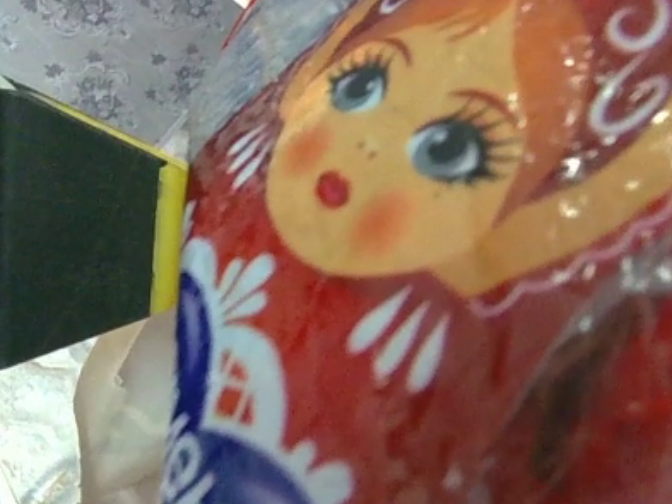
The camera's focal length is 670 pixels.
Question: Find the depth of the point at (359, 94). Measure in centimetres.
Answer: Looks like 6.9 centimetres.

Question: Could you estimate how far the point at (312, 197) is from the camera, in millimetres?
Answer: 67 millimetres or so.

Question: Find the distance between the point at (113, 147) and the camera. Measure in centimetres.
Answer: 13.9 centimetres or so.

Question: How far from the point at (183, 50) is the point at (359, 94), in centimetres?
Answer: Around 54.9 centimetres.

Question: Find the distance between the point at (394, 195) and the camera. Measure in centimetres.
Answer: Somewhere near 6.1 centimetres.

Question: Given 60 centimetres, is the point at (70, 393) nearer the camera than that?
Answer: Yes.

